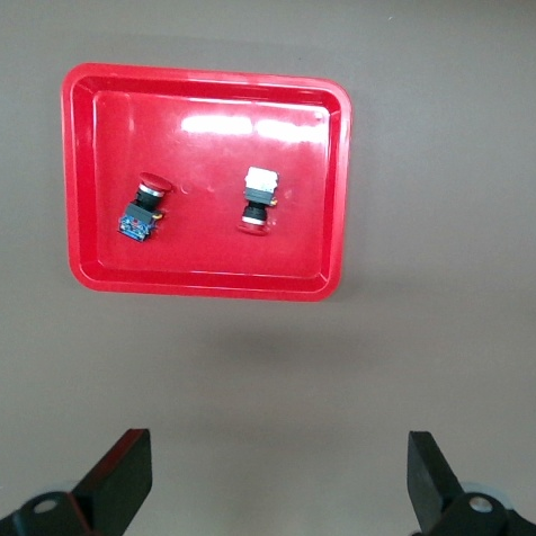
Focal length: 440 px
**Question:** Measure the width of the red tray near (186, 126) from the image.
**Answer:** about 13.0 inches

